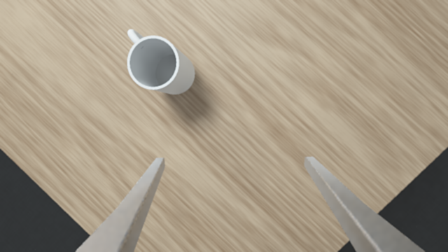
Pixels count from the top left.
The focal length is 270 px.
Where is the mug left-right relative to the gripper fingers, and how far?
4.2 inches to the left
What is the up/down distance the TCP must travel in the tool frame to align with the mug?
0.9 inches up
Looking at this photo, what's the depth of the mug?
17.3 inches
